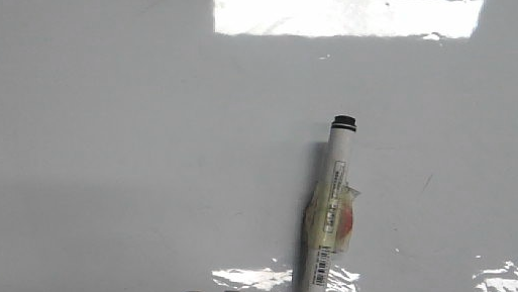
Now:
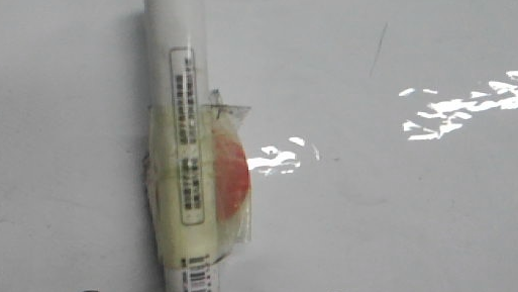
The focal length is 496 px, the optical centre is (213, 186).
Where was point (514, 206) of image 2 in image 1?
[485, 280]
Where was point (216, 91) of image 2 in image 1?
[346, 182]
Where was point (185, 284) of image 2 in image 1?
[318, 256]
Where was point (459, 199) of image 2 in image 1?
[456, 267]
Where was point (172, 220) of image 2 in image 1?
[319, 228]
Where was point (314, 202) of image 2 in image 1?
[380, 246]
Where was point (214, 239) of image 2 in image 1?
[334, 243]
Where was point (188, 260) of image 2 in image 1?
[322, 246]
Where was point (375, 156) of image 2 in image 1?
[415, 233]
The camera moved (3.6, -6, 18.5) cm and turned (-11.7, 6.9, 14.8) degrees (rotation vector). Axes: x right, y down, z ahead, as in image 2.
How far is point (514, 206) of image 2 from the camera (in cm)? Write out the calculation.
Match in image 1: (485, 280)
Lens distortion: small
Without the rotation = (485, 280) rotated by (11.7, -6.9, -14.8) degrees = (413, 116)
Shift in x = 413 - 514 = -101 px
Pixels from centre = 413 - 213 = 200 px
Depth = (focal length · move right - pixels from centre · move ahead) / shift = (496 · 3.6 - 200 · 18.5) / (-101) = (1785.6 - 3700) / (-101) = -1914.4 / (-101) = 19.0 cm
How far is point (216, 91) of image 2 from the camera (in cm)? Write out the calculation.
Match in image 1: (346, 182)
Lens distortion: small
Without the rotation = (346, 182) rotated by (11.7, -6.9, -14.8) degrees = (268, 55)
Shift in x = 268 - 216 = 52 px
Pixels from centre = 268 - 213 = 55 px
Depth = (focal length · move right - pixels from centre · move ahead) / shift = (496 · 3.6 - 55 · 18.5) / 52 = (1785.6 - 1017.5) / 52 = 768.1 / 52 = 14.8 cm
